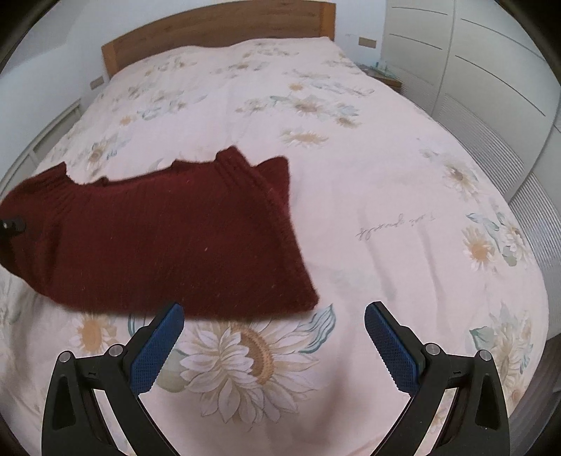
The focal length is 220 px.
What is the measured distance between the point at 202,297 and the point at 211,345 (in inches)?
1.88

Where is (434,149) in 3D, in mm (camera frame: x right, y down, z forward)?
(368, -209, 371)

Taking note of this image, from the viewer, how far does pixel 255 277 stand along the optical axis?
209mm

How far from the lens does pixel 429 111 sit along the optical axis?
1.013 m

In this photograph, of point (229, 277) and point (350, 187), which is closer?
point (229, 277)

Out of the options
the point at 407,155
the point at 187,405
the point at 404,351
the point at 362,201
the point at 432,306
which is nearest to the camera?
the point at 404,351

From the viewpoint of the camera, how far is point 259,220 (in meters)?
0.242

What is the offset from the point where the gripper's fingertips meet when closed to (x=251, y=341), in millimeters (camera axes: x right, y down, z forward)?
(-24, 58, 56)

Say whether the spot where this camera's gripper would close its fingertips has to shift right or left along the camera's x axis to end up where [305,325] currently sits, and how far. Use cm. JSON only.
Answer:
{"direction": "right", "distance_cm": 2.6}

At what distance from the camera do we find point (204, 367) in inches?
6.71

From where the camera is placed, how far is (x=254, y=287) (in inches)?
8.01

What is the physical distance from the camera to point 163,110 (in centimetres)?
50.6

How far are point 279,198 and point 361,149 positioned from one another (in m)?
0.208

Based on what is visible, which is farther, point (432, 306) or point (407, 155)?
point (407, 155)

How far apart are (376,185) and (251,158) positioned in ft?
0.651

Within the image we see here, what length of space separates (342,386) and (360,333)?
55mm

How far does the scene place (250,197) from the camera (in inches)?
10.18

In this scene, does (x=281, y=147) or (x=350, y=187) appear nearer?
(x=350, y=187)

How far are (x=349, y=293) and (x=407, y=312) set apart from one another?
0.072m

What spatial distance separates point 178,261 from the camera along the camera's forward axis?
8.63 inches

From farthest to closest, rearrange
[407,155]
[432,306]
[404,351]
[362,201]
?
[407,155], [362,201], [432,306], [404,351]

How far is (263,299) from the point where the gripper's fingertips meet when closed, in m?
0.071

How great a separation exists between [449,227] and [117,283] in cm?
45.7

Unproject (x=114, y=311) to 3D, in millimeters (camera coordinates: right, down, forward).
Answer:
(-188, 83, 189)

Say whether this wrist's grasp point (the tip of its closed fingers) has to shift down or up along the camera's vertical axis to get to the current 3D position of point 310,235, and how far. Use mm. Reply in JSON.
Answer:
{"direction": "up", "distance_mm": 41}

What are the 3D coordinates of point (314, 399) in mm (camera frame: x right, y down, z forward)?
(34, 142, 153)

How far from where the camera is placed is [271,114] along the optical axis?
42.3 centimetres
